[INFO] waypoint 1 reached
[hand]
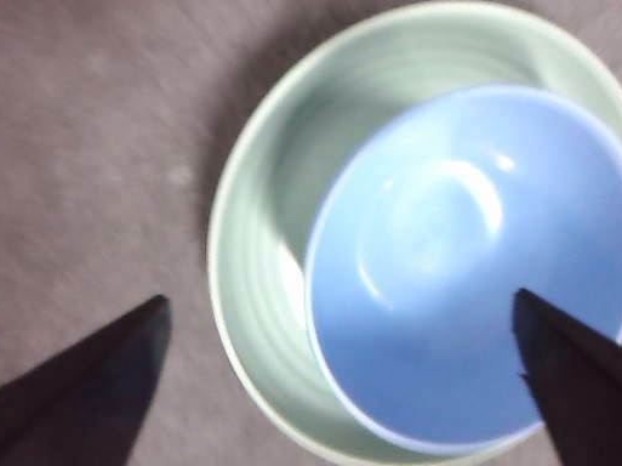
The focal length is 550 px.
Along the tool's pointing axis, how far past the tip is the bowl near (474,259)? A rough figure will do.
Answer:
121 millimeters.
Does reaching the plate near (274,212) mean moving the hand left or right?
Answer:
Left.
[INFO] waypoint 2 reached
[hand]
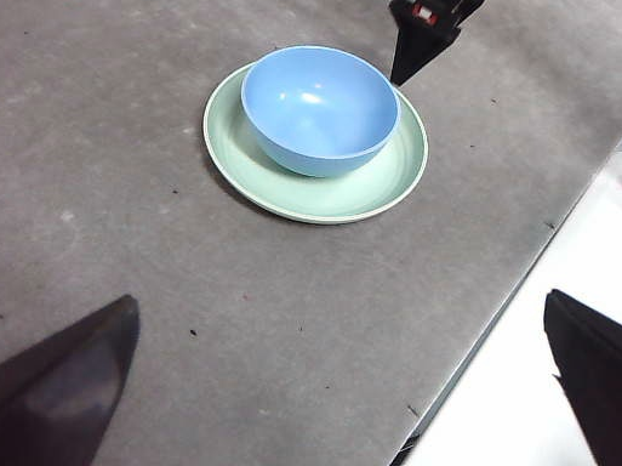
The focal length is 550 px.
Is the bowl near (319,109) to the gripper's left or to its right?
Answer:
Left.
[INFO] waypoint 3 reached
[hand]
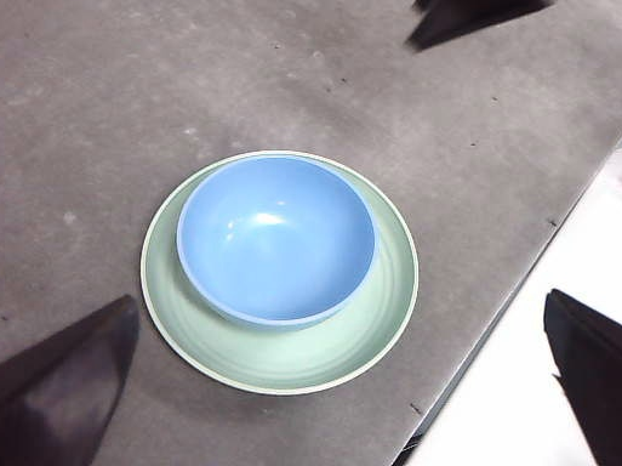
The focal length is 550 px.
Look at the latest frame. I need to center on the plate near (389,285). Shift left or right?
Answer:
Right.
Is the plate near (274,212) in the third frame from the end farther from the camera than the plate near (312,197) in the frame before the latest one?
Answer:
No.
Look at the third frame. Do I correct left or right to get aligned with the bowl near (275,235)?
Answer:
Left.
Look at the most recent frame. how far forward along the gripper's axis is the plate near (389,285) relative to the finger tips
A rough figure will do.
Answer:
259 millimeters.
